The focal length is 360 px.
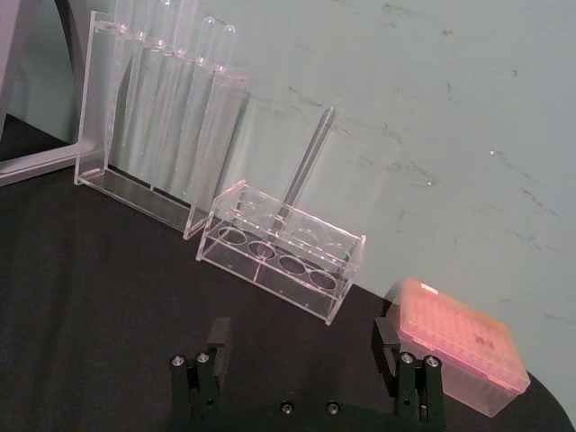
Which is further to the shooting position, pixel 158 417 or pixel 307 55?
pixel 307 55

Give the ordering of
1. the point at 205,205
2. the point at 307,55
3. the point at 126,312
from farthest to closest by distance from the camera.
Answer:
1. the point at 205,205
2. the point at 307,55
3. the point at 126,312

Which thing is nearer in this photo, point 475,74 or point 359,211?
point 475,74

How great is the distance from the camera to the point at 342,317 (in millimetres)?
379

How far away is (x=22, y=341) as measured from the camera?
0.774 feet

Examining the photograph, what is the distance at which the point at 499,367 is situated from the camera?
0.308m

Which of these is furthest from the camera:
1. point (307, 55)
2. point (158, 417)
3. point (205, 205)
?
point (205, 205)

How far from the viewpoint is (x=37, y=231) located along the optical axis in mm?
325

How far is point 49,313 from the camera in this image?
25.9 cm

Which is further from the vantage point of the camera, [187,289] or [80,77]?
[80,77]

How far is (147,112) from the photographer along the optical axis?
1.426 ft

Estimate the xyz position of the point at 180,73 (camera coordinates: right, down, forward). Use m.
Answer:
(-0.120, -0.163, 0.401)

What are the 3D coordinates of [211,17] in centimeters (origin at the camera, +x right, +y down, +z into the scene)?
(-7.9, -21.0, 37.1)

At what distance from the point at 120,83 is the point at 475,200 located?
15.66 inches

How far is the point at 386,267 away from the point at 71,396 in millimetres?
327

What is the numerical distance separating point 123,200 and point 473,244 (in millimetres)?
396

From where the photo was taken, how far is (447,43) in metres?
0.321

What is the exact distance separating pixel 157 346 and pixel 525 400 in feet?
1.219

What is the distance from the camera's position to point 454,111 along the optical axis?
339 mm

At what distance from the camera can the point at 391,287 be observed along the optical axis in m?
0.427

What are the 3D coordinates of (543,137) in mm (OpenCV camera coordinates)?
(239, -73, 326)

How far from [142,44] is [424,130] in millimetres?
292

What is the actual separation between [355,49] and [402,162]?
0.403 ft
